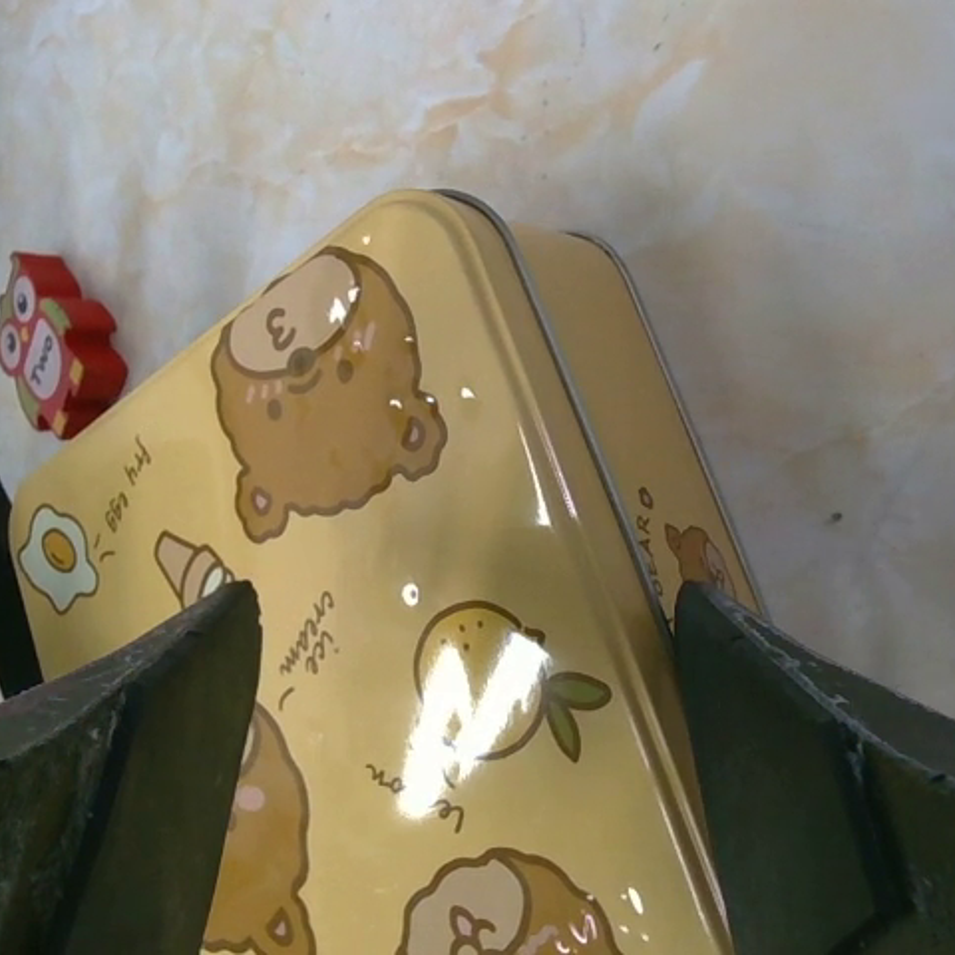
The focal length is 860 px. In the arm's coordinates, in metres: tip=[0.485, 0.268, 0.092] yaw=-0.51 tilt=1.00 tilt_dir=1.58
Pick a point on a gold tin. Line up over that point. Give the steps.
Gold tin: pixel (406, 452)
Going straight down, the gripper lands at: (490, 596)
Gap right in the picture ≈ -0.018 m
Gap up in the picture ≈ 0.026 m
Picture right, in the arm's axes = (cos(yaw), sin(yaw)) = (cos(-0.51), sin(-0.51)) = (0.873, -0.488)
Picture up, in the arm's axes = (-sin(yaw), cos(yaw)) = (0.488, 0.873)
Move = gap right × picture right + gap up × picture up = -0.018 × (0.873, -0.488) + 0.026 × (0.488, 0.873) = (-0.003, 0.031) m
Goal = tip + move = (0.485, 0.268) + (-0.003, 0.031) = (0.482, 0.299) m
Distance to move = √((-0.003)² + 0.031²) = 0.031 m
Lined up before moving (within 0.02 m)? 0.031 ≥ 0.02, so no
